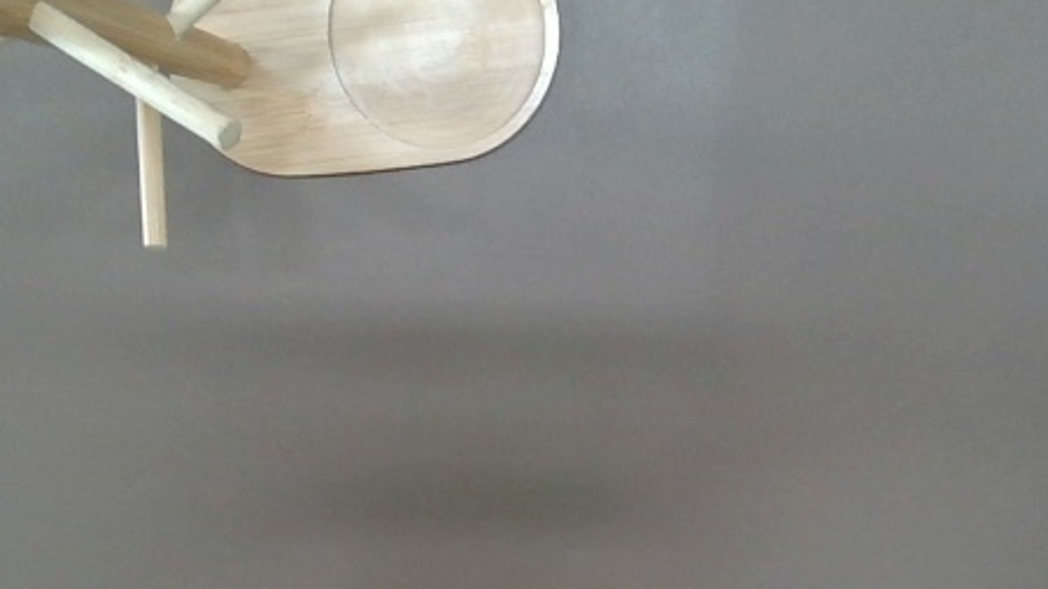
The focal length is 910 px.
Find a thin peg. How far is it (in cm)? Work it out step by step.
Location: (54, 29)
Endpoints: (33, 14), (236, 141)
Size in the image = √((236 - 33)² + (141 - 14)²) = 239 px
Physical size ≈ 7.4 cm
Depth = focal length × physical size / size in the image = 910 × 7.4 / 239 = 28.2 cm
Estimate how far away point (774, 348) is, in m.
0.562
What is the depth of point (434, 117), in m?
0.514
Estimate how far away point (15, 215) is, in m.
0.537
